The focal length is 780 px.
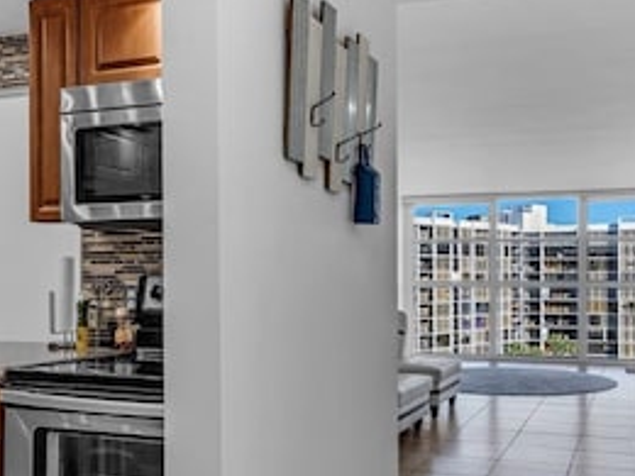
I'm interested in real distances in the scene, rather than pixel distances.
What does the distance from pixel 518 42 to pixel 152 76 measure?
214 centimetres

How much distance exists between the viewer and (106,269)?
309 cm

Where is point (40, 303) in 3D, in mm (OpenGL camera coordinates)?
(-1133, -277, -3305)

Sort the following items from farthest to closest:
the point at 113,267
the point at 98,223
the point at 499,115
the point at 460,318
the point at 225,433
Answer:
the point at 460,318, the point at 499,115, the point at 113,267, the point at 98,223, the point at 225,433

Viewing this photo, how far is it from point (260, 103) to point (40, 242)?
188 cm

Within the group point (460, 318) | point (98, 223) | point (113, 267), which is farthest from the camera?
point (460, 318)

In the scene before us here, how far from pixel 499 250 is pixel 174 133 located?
378 inches

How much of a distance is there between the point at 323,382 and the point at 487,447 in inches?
150

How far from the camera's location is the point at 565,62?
14.3 feet

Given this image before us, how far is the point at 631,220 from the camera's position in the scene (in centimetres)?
1017

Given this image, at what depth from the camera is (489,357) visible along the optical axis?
10.7 metres

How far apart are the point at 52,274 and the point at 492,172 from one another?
652 cm

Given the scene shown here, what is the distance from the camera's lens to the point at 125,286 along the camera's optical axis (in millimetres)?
3047

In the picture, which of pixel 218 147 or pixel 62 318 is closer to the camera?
pixel 218 147

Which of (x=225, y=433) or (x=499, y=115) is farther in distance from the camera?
(x=499, y=115)

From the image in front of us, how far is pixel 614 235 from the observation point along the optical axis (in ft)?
33.7

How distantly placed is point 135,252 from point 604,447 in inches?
151

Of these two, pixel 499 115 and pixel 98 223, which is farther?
pixel 499 115

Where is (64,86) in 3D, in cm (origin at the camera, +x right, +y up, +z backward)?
(-85, 51, -275)

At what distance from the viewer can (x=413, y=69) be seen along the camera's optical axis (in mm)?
4568

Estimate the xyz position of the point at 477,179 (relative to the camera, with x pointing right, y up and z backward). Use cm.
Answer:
(197, 71, -952)

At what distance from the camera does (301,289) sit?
1.92 m

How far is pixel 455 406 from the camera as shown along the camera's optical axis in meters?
7.13
